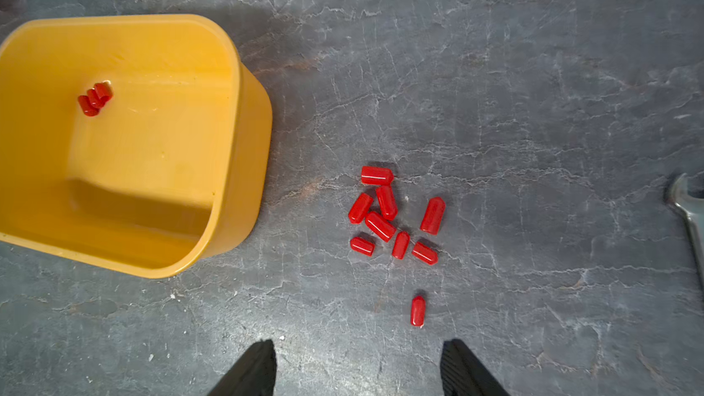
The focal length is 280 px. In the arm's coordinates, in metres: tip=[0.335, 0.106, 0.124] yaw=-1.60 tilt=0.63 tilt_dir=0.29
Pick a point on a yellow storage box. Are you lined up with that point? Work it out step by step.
Yellow storage box: at (129, 190)
Spot straight below the gripper: (393, 298)
Offset right in the picture ≈ -0.249 m
Offset up in the picture ≈ 0.081 m
Picture right, in the arm's axes = (cos(yaw), sin(yaw)) = (cos(-1.60), sin(-1.60)) = (-0.029, -1.000)
Picture up, in the arm's axes = (-sin(yaw), cos(yaw)) = (1.000, -0.029)
Move = offset right · picture right + offset up · picture up = -0.249 · (-0.029, -1.000) + 0.081 · (1.000, -0.029) = (0.088, 0.247) m
Goal = tip + move = (0.335, 0.106) + (0.088, 0.247) = (0.423, 0.353) m
Length of the move = √(0.088² + 0.247²) = 0.262 m
Lined up (within 0.02 m)? 0.262 ≥ 0.02, so no
